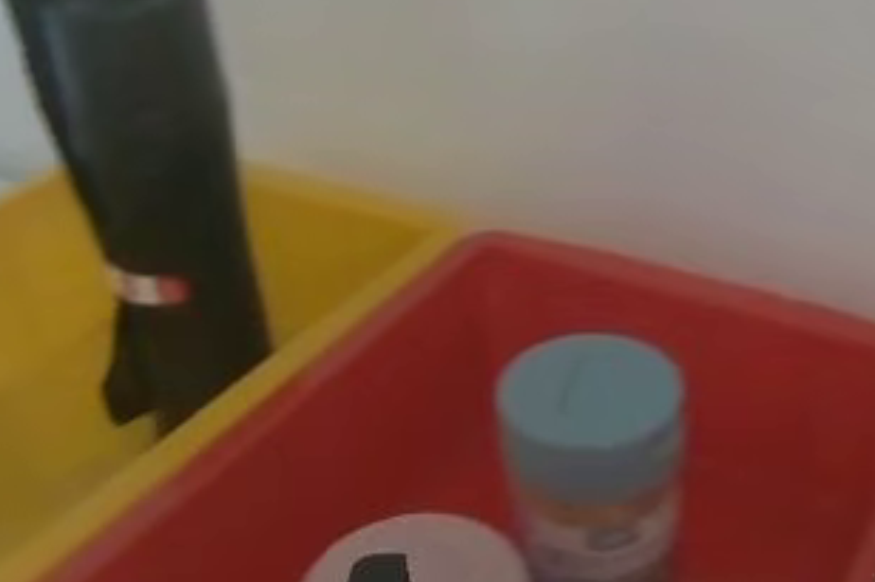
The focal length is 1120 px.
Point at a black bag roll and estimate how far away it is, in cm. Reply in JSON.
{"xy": [117, 41], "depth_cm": 29.3}
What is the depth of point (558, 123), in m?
0.406
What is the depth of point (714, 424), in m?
0.372
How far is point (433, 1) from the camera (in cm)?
40.2
